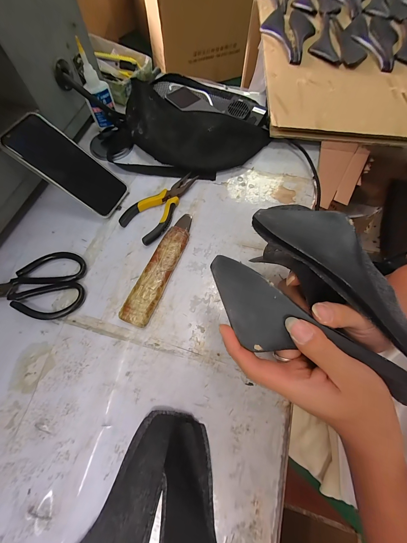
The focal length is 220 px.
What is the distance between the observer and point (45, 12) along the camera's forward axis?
0.318 meters

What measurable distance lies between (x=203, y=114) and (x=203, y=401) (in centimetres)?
45.4

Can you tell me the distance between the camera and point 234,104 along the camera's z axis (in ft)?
1.385

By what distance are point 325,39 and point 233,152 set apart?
1.603 feet

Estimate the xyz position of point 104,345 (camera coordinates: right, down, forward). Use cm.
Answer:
(-13.2, 9.8, 29.8)

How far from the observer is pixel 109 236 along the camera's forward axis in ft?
1.192

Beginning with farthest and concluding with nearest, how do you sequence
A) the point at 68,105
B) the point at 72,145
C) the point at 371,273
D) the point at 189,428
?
the point at 68,105 > the point at 72,145 > the point at 189,428 > the point at 371,273

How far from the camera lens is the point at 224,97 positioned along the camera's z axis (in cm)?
49.9

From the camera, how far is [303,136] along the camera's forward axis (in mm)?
424

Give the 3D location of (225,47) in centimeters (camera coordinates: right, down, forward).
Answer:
(16.1, -163.0, 163.0)

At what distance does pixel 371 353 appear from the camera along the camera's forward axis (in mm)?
204

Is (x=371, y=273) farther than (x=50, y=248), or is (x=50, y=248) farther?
(x=50, y=248)

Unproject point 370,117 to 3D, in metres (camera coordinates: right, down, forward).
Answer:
(0.333, -0.308, 0.446)

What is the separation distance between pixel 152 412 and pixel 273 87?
613 mm

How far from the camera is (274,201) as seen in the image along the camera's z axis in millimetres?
398

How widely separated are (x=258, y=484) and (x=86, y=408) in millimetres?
214

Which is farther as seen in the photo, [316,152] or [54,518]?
[316,152]

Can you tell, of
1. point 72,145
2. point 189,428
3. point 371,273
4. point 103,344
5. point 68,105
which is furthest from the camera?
point 68,105

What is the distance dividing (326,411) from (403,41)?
0.893 m

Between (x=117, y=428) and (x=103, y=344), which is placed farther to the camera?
(x=103, y=344)

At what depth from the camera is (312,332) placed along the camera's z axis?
0.194 meters

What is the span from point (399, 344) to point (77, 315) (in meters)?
0.371

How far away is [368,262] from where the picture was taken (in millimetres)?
230
